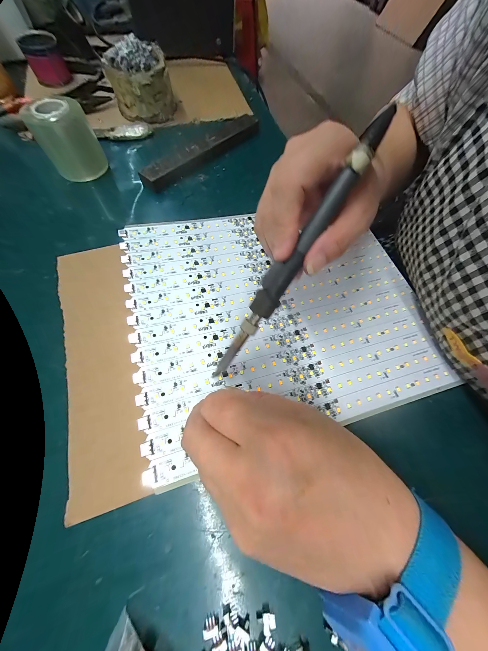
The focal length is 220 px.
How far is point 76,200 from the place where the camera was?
0.276m

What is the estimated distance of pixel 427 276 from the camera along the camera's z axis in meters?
0.194

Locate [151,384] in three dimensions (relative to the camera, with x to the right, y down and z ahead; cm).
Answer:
(-7.5, 4.7, 17.3)

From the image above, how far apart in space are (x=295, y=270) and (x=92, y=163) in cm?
33.5

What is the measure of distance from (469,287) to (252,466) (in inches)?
7.50

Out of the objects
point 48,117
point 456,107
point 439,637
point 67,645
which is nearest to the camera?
point 439,637

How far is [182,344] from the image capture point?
190 mm

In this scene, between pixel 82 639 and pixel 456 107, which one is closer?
pixel 82 639

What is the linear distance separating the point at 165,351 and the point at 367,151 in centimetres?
19.5

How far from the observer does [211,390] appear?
0.579 feet

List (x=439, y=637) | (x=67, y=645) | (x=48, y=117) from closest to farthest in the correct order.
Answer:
(x=439, y=637), (x=67, y=645), (x=48, y=117)

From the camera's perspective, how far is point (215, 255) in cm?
23.4

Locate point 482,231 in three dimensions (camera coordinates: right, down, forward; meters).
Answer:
(0.160, -0.063, 0.144)

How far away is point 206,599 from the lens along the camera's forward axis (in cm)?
13.9

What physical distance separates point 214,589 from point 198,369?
0.142 metres

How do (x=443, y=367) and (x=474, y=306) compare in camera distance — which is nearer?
(x=474, y=306)

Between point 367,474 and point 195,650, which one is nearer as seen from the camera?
point 367,474

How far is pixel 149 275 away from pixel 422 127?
322 millimetres

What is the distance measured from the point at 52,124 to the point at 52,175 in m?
0.068

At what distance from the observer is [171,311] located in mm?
201

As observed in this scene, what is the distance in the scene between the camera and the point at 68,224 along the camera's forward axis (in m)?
0.258

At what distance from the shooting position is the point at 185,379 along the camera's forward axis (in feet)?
0.585

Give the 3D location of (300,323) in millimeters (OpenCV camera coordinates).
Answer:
(55, -2, 211)
